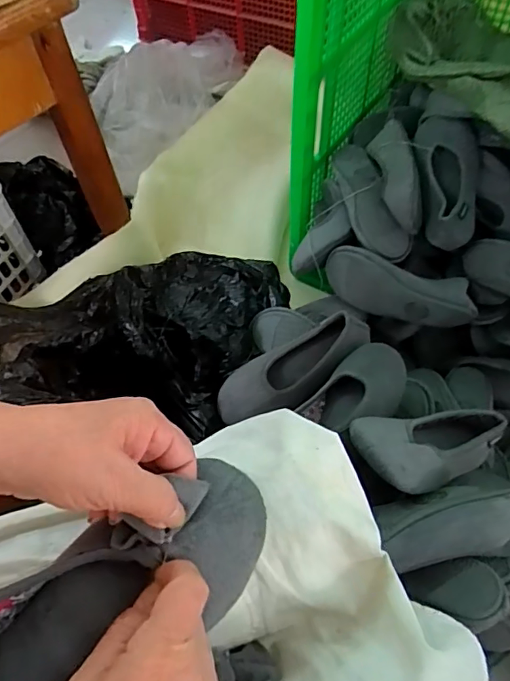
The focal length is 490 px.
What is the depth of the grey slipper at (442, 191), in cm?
76.2
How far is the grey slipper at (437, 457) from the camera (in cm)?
55.6
